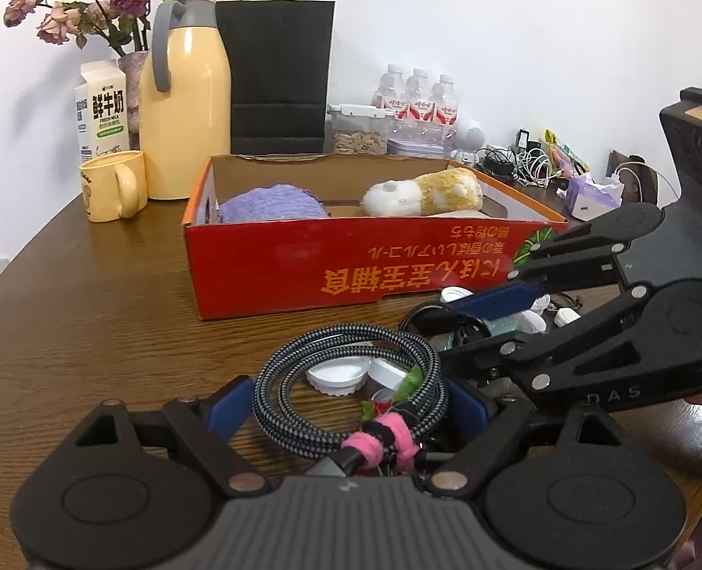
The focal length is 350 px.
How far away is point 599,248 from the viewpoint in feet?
0.488

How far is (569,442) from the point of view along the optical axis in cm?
6.5

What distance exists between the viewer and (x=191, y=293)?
25.4 cm

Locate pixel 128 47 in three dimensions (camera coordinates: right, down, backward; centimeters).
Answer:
(-38.4, -41.8, -40.1)

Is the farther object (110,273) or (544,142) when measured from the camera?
(544,142)

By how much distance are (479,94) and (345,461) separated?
0.889 m

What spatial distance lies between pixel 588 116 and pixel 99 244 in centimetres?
128.0

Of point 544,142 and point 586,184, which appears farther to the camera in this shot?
point 544,142

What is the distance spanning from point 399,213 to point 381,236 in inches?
6.44

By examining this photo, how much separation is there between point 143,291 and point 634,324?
0.322 metres

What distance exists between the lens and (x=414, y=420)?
0.115m

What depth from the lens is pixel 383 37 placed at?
0.607 metres

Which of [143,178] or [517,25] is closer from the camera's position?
[143,178]

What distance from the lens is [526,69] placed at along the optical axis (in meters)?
0.714

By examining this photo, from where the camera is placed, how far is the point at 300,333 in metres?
0.228

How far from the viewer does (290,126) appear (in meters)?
0.563

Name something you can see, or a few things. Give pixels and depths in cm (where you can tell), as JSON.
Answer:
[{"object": "red cardboard box", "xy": [305, 263], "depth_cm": 22.3}, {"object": "milk carton", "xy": [104, 110], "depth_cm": 38.8}, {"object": "pink tie", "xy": [400, 435]}, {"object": "yellow jug", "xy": [184, 101], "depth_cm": 37.1}, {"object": "yellow mug", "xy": [115, 184], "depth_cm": 34.7}, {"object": "black paper bag", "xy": [277, 73], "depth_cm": 50.9}]

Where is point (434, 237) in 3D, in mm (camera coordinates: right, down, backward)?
(59, -34, -242)
